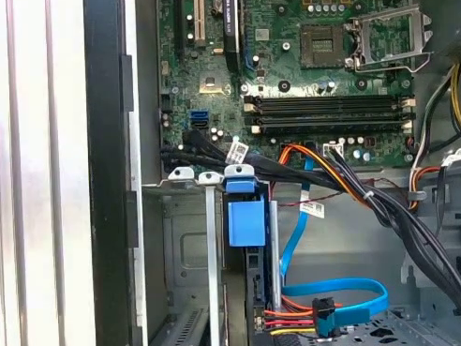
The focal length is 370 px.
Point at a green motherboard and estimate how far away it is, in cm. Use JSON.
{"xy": [287, 88], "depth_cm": 35.8}
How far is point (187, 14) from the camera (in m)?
0.353
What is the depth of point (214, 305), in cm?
22.2
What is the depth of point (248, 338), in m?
0.223
